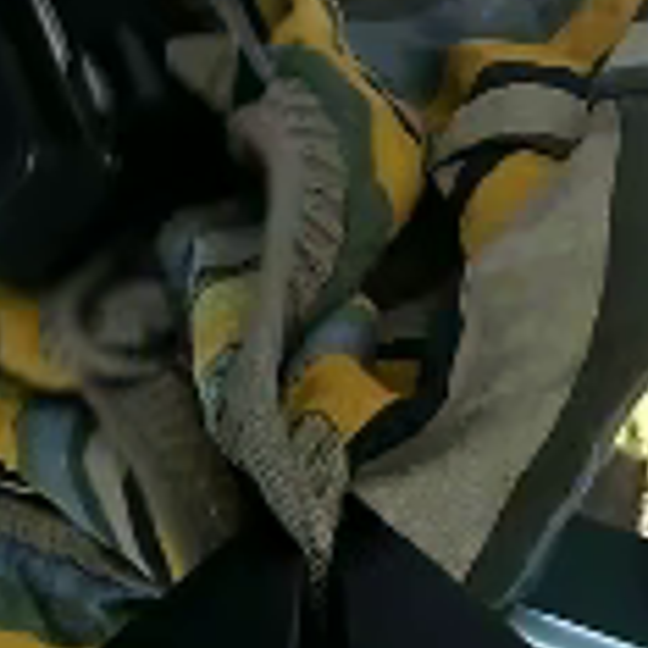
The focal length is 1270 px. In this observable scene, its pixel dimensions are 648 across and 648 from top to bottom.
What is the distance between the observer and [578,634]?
16.90 inches

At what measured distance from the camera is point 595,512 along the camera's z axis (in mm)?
424

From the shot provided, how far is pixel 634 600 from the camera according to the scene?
0.421 m

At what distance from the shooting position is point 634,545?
0.420 metres

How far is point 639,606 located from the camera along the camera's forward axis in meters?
0.421
